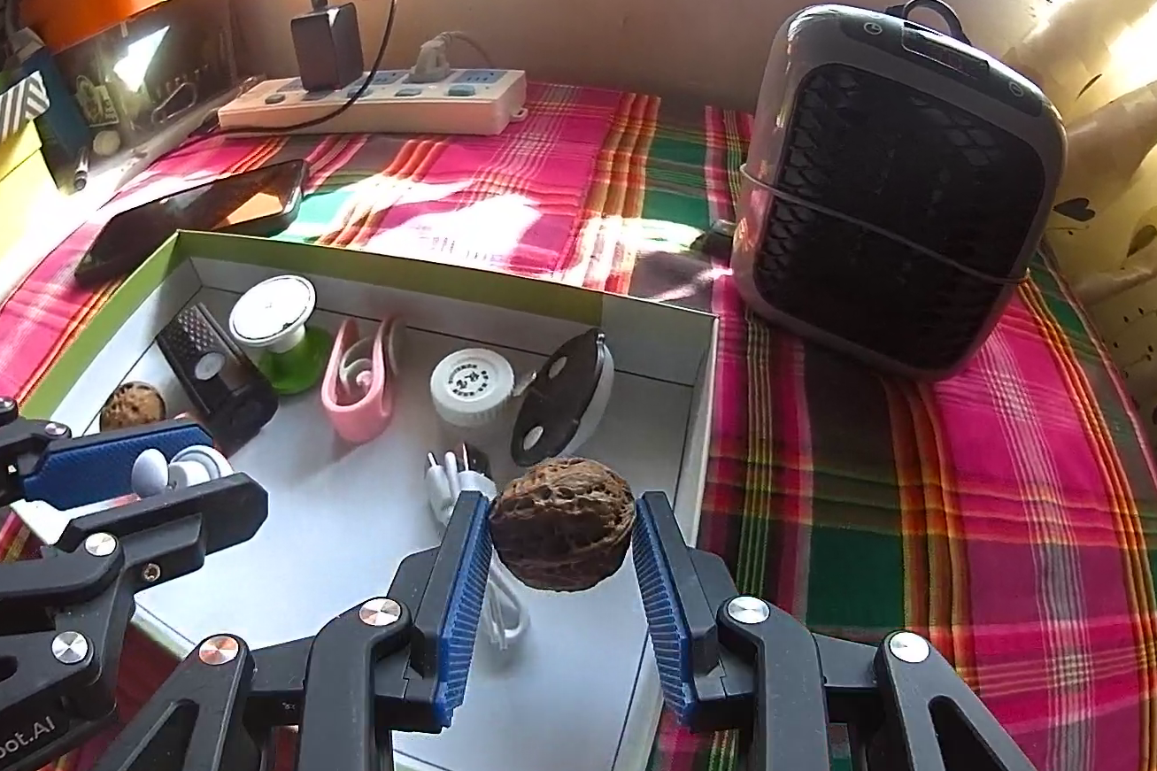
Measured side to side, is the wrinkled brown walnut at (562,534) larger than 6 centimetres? no
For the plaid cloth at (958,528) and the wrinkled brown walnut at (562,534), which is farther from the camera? the plaid cloth
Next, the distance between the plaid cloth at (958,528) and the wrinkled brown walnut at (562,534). 6 inches
